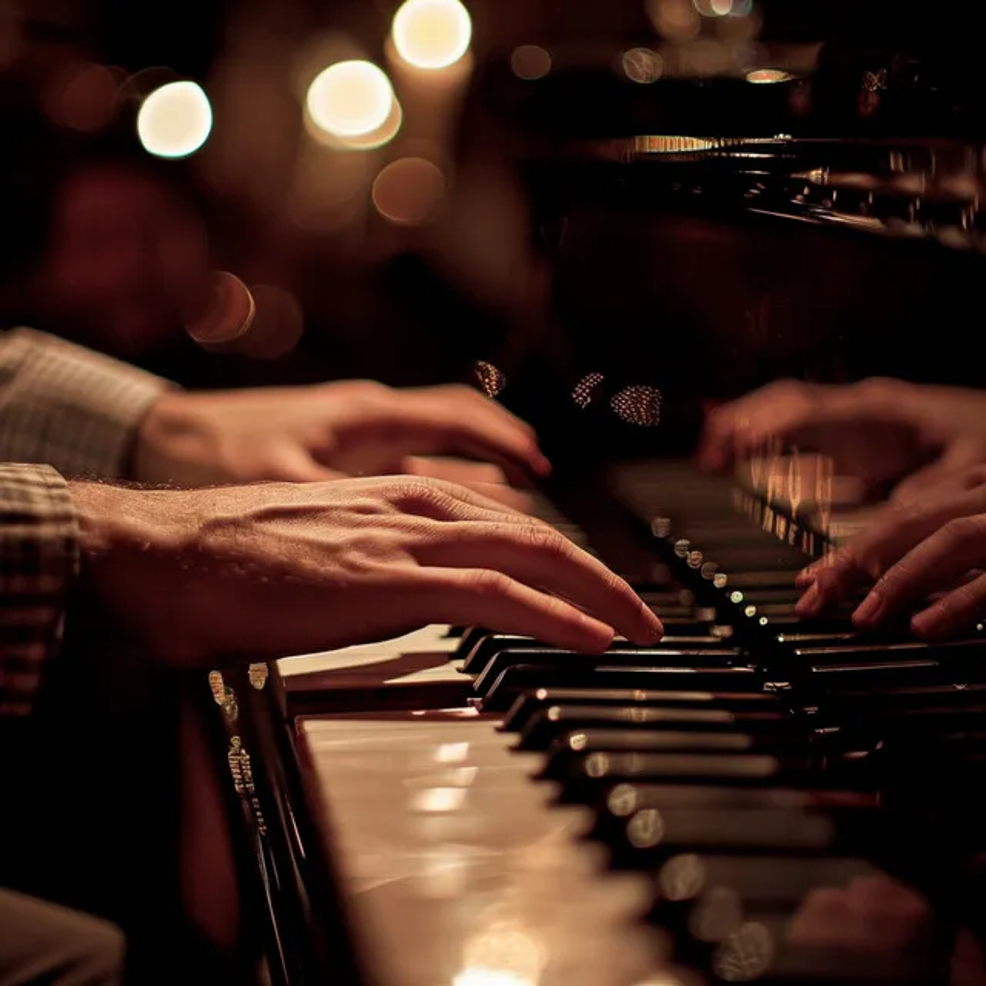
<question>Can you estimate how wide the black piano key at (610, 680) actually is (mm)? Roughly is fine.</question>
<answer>10 mm</answer>
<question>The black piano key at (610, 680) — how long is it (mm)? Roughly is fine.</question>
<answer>93 mm</answer>
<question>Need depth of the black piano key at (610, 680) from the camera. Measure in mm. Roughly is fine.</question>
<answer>614 mm</answer>
